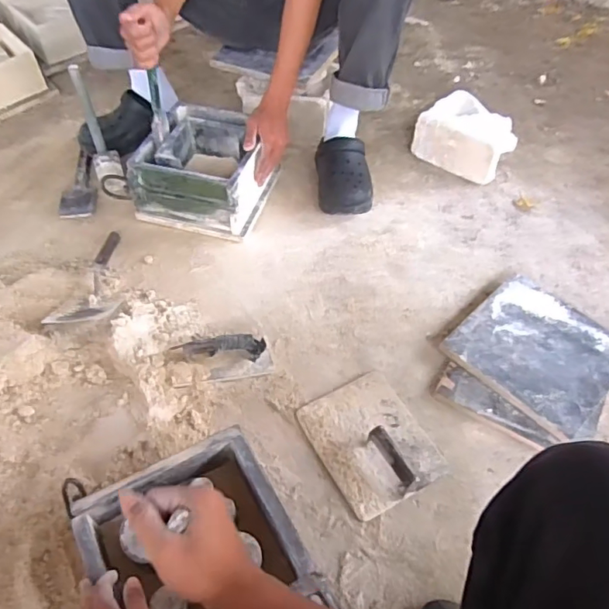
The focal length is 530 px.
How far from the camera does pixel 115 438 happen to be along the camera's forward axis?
792 millimetres

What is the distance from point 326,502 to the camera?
0.770 m

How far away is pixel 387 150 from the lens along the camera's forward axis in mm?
1295

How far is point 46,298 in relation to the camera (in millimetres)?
967

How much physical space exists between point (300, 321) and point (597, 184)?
0.771m

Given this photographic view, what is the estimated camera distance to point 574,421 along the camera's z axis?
835 millimetres

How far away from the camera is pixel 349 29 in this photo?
0.983 meters

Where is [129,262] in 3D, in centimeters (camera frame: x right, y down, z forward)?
(-34.8, -8.2, 104.0)

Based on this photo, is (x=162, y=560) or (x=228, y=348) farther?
(x=228, y=348)

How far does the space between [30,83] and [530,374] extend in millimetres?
1384

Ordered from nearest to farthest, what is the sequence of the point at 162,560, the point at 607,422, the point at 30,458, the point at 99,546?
the point at 162,560
the point at 99,546
the point at 30,458
the point at 607,422

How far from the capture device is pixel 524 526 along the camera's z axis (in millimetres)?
372

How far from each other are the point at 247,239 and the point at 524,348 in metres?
0.549

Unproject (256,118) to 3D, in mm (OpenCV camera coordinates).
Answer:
(-95, -356, 1061)

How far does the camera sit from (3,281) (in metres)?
0.997

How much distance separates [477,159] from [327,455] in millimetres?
737

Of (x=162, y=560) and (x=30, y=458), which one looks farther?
(x=30, y=458)

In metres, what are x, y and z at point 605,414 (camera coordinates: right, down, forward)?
(0.505, 0.187, 0.907)

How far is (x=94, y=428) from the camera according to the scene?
0.809 meters

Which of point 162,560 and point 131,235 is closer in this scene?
point 162,560

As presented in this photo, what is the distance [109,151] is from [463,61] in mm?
1029

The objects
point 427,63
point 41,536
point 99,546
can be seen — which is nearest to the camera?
point 99,546

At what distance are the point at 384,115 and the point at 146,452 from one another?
1.076 m
